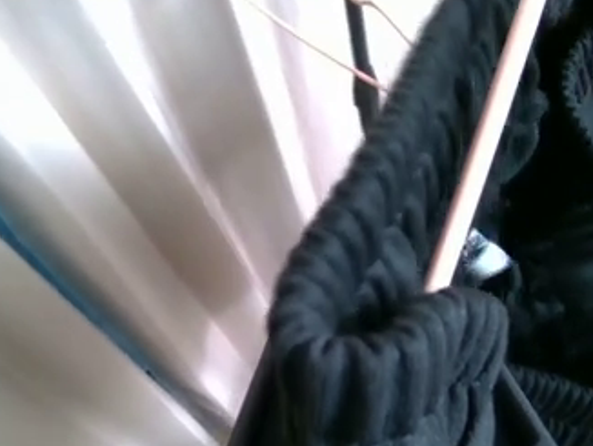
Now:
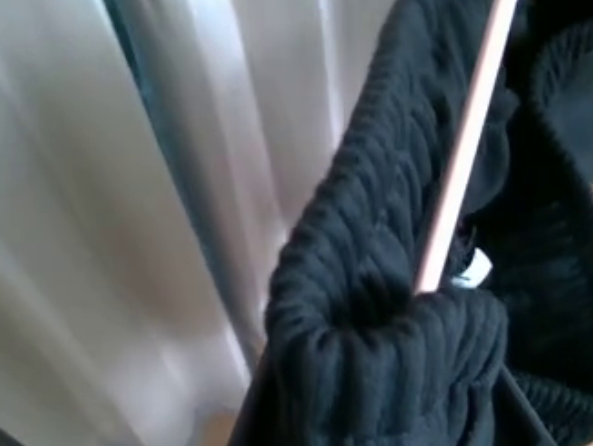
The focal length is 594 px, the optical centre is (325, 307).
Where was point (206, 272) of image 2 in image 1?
[126, 359]
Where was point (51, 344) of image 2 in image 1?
out of view
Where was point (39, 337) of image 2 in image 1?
out of view
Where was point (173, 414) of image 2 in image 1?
out of view
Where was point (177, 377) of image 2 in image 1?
out of view
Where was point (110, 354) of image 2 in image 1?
out of view
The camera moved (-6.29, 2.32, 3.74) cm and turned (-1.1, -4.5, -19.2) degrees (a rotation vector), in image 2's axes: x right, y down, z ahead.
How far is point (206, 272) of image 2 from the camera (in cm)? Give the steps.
Match in image 1: (126, 359)
Lens distortion: small
With the camera's turn undone = (126, 359) rotated by (1.1, 4.5, 19.2) degrees = (172, 288)
Shift in x = 172 - 206 = -34 px
Pixels from centre = 172 - 325 = -153 px
Depth = (focal length * move right - pixels from centre * move ahead) / shift = (594 * (-6.29) - (-153) * 3.74) / (-34) = (-3736.26 - (-572.22)) / (-34) = -3164.04 / (-34) = 93.1 cm
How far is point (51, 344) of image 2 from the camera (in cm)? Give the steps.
Match in image 1: out of view, so can't triangulate
Depth by eye ~ 83.7 cm
